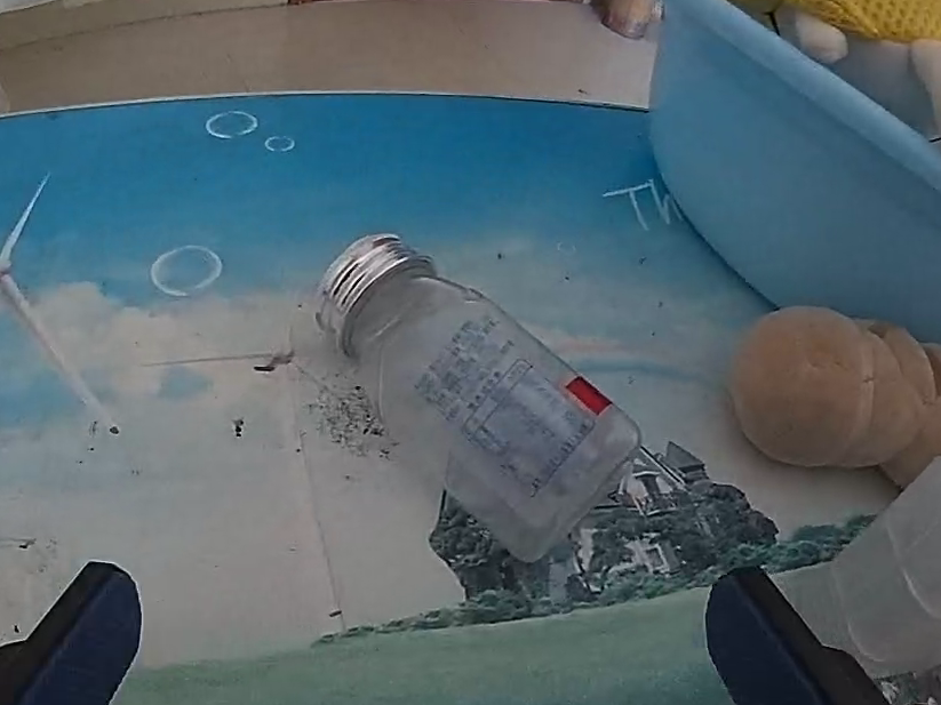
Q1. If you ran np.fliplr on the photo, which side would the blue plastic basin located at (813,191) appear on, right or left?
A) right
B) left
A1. B

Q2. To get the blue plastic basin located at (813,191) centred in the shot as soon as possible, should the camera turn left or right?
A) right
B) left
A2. A

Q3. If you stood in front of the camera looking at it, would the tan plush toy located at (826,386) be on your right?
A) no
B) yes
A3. A

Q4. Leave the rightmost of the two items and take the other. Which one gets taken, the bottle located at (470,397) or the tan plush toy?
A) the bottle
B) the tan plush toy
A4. A

